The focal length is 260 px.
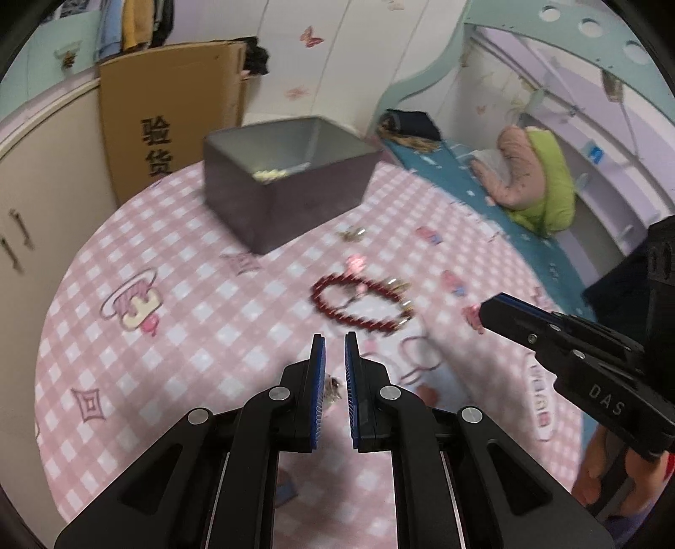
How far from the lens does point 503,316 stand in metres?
0.126

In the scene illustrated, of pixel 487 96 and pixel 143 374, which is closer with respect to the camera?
pixel 143 374

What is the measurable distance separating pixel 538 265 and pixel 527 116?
1.351 m

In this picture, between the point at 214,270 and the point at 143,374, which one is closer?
the point at 143,374

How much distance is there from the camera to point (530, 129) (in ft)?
3.335

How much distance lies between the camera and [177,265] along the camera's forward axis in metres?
0.173

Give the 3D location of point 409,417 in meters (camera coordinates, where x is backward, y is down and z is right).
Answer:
(-0.066, 0.039, 0.022)

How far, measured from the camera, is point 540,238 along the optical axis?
1199 mm

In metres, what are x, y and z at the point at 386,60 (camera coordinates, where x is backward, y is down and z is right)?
(-1.062, -1.252, 0.299)

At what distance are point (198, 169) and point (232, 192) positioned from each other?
4.91 inches

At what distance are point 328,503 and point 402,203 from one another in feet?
1.018

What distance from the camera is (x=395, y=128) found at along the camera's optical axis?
1187 millimetres

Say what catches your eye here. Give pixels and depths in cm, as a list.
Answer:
- small dark trinket (333, 389): 14.7 cm
- dark grey rectangular metal tin (291, 199): 17.7 cm

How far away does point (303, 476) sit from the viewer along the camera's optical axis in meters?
0.115

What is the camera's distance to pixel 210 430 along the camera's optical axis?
0.201 ft

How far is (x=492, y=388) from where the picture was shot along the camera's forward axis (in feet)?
0.589

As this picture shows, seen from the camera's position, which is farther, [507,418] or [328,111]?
[328,111]

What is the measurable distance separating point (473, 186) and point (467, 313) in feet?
4.453
